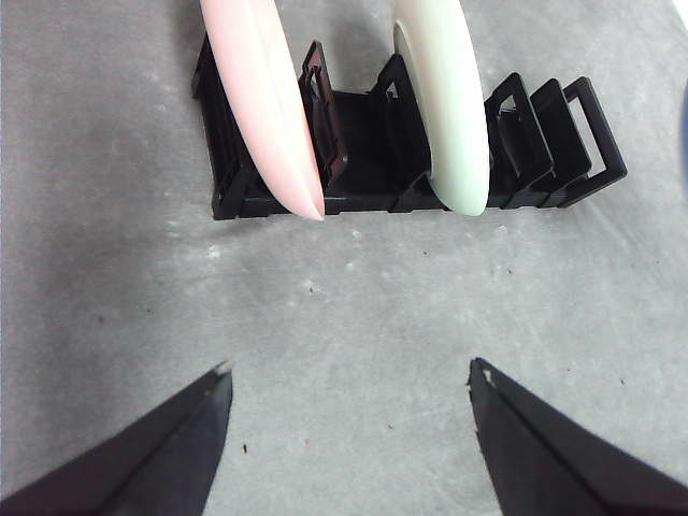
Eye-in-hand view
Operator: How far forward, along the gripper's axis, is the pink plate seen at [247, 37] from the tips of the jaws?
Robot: Approximately 15.6 cm.
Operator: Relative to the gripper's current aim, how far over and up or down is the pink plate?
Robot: Shift it 5.2 cm left and 8.8 cm up.
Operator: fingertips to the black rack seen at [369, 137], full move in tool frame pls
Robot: Approximately 1.5 cm right, 1.8 cm up and 36.5 cm forward.
